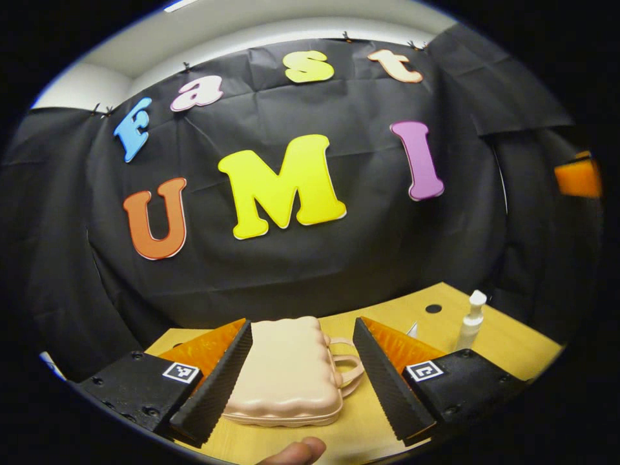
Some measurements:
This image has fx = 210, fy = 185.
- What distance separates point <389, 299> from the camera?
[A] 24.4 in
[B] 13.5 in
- [A] 24.4 in
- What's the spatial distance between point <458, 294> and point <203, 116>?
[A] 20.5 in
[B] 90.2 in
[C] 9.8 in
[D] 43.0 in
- [D] 43.0 in
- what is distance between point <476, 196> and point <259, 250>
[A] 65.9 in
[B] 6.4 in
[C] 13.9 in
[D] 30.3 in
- [D] 30.3 in
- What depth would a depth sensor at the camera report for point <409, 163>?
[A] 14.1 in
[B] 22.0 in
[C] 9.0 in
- [B] 22.0 in
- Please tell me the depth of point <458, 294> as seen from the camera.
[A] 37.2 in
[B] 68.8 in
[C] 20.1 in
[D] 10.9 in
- [C] 20.1 in
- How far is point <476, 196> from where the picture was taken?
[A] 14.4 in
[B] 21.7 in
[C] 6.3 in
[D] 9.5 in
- [B] 21.7 in
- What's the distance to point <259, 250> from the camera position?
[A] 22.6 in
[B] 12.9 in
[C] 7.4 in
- [A] 22.6 in
